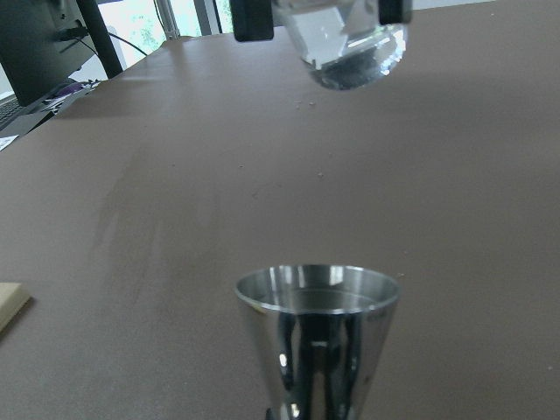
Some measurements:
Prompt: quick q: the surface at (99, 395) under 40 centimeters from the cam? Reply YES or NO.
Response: YES

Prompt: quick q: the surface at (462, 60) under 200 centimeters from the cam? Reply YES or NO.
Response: YES

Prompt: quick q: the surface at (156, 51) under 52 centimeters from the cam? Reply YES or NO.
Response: NO

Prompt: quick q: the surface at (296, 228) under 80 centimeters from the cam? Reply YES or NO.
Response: YES

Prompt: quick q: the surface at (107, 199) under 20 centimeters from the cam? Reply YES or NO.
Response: NO

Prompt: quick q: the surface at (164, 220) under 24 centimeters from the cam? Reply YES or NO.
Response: NO

